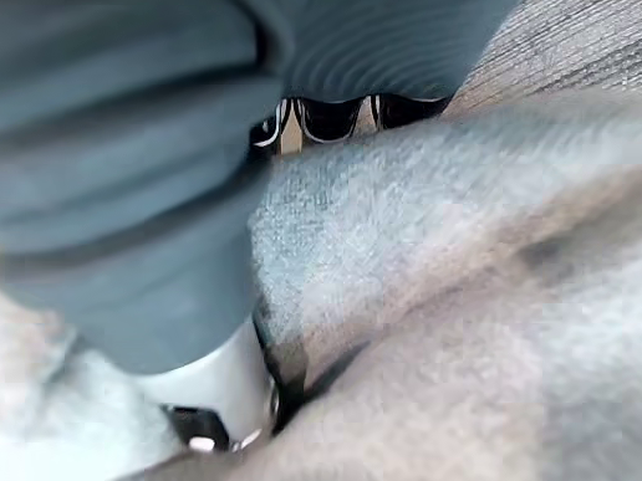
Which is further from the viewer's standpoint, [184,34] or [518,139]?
[518,139]

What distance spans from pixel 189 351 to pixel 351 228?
0.038 m

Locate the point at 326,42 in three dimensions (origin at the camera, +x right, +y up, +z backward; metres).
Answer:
(0.001, 0.032, -0.061)

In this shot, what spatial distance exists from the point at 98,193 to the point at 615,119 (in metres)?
0.078

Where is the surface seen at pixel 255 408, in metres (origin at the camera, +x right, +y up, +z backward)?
(-0.012, -0.030, -0.065)

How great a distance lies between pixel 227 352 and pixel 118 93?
0.040m

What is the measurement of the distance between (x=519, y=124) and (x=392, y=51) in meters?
0.026

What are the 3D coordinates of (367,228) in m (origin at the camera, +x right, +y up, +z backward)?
(0.009, 0.002, -0.074)

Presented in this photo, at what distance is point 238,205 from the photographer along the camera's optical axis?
5.1cm

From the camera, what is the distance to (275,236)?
78 mm

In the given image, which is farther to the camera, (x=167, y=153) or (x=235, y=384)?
(x=235, y=384)

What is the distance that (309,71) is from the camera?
0.225 feet

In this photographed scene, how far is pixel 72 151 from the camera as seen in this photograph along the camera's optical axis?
0.116 feet

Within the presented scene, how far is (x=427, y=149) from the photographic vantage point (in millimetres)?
72

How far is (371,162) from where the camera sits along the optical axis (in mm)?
74

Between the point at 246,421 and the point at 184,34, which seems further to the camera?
the point at 246,421

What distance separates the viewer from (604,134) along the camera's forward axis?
6.4cm

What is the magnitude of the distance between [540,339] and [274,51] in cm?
5.2

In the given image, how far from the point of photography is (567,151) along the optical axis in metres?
0.065

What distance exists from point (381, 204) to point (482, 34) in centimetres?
4.6

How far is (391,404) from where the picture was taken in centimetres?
5.5
